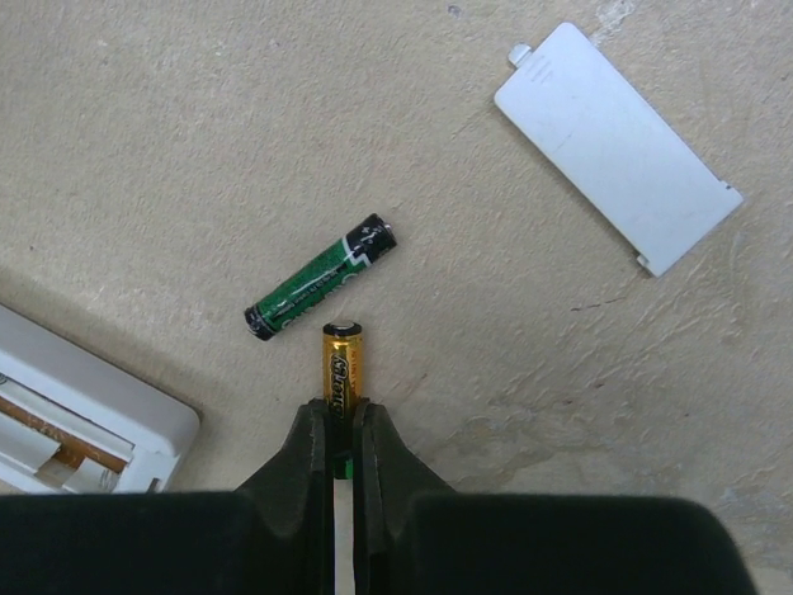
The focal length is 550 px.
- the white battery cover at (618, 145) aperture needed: 1 in
